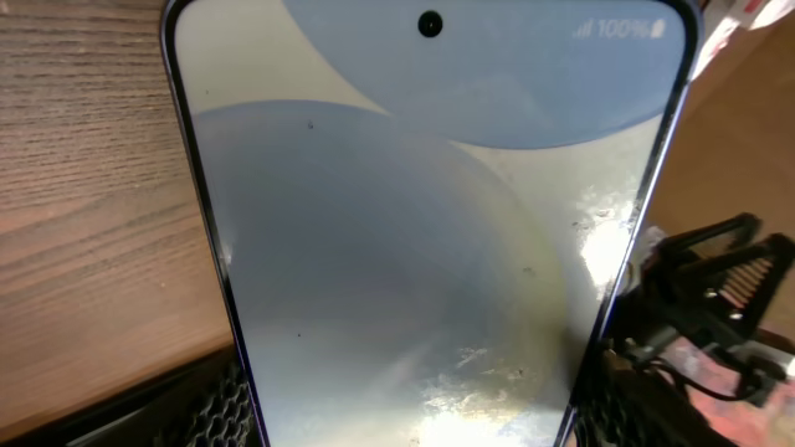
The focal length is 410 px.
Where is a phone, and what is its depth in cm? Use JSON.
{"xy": [426, 135], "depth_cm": 6.2}
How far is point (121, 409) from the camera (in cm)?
30.7
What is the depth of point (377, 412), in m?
0.092
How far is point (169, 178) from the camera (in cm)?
18.6
